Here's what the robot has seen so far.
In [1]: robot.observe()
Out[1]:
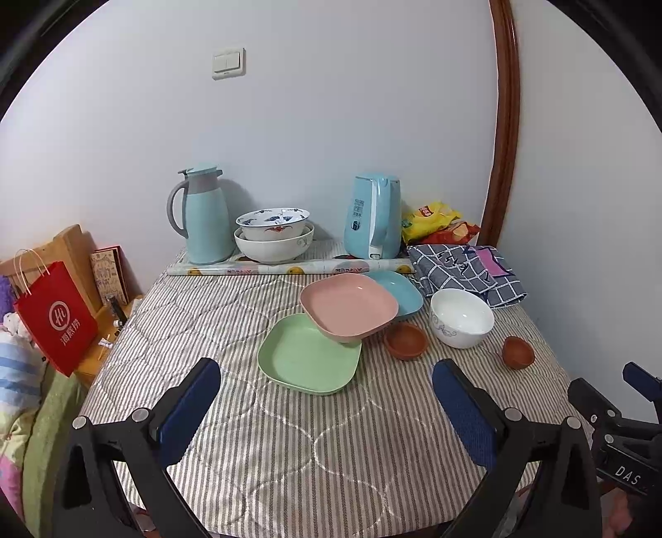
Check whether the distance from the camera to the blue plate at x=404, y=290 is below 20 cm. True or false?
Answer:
false
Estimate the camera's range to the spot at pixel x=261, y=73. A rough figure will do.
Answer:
46 cm
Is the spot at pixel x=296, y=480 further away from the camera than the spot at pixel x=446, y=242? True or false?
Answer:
false
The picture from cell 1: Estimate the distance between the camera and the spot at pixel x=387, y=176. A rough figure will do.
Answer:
52 cm
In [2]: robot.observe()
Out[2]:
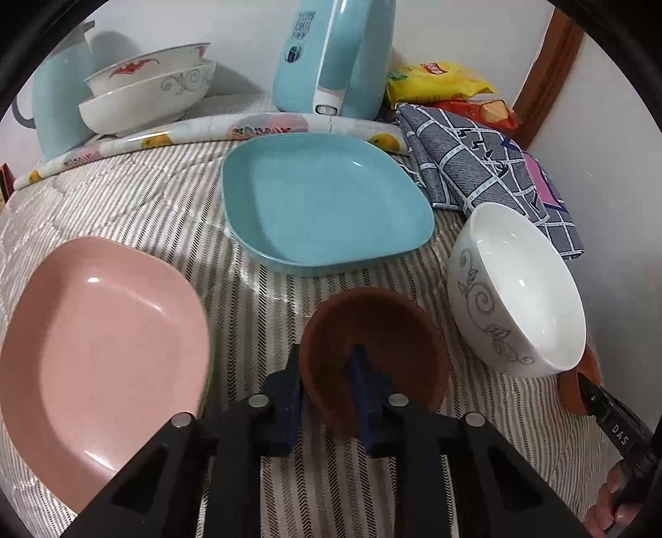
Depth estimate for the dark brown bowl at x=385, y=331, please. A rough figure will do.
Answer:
13 cm
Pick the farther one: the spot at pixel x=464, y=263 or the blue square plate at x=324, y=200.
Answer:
the blue square plate at x=324, y=200
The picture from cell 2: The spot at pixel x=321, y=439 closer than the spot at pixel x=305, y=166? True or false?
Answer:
true
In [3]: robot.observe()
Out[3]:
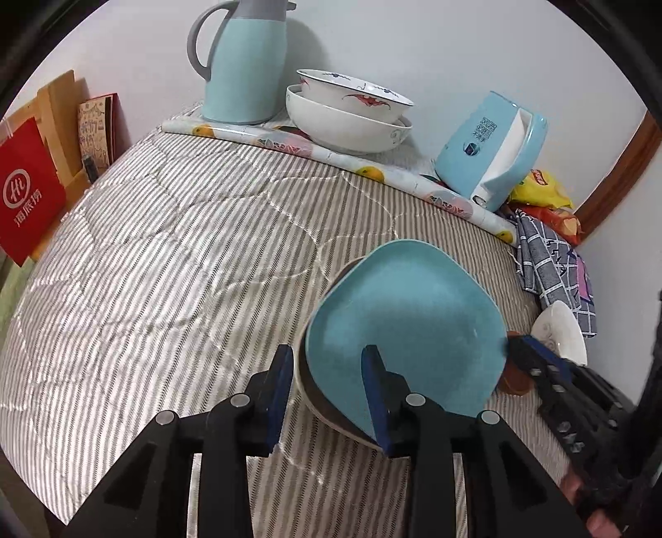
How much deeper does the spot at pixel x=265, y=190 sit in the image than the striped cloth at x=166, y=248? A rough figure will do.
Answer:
6 cm
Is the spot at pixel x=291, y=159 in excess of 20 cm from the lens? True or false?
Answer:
true
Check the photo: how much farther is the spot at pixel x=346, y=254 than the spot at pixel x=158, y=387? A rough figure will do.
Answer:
10 cm
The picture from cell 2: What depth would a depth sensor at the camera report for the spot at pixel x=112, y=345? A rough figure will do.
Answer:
10 cm
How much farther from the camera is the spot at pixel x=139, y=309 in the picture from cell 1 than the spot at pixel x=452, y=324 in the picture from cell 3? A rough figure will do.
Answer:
27 cm
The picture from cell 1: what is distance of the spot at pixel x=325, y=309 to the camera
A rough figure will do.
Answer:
42 cm
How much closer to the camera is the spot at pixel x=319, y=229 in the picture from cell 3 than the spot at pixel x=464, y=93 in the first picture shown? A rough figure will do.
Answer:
24 cm
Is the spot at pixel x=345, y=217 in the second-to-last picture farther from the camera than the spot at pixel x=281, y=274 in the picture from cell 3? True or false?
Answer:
false
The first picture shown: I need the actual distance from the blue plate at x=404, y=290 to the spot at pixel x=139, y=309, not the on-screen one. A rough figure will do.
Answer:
57 cm
